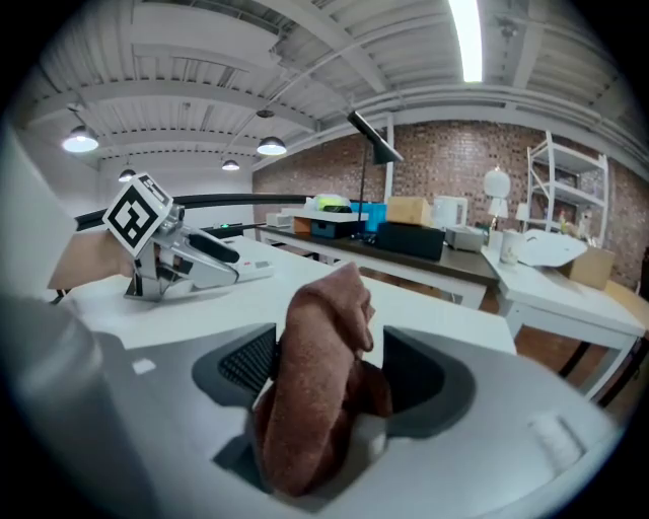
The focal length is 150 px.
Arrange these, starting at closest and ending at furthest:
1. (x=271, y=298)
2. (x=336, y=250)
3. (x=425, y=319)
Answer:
(x=425, y=319)
(x=271, y=298)
(x=336, y=250)

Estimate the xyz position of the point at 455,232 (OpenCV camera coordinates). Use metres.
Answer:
(0.486, -0.076, 0.470)

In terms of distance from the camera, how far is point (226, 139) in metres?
3.217

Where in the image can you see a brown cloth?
(318, 375)

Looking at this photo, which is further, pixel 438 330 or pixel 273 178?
pixel 273 178

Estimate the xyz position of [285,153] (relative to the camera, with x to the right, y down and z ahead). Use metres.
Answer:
(-1.230, -3.013, 4.083)

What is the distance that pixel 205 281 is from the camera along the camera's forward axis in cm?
16.1

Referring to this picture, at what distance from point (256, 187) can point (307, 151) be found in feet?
11.028

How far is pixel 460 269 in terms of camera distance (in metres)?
0.310

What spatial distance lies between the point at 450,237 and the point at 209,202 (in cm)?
128.3

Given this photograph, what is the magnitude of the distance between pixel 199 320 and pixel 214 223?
6683 millimetres

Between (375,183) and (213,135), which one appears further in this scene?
(213,135)

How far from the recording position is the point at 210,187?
4.459 metres

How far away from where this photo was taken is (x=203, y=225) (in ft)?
15.977

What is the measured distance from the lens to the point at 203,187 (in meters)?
4.270

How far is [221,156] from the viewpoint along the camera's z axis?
3.972m

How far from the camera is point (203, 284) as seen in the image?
162 millimetres

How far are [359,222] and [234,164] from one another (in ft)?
16.710
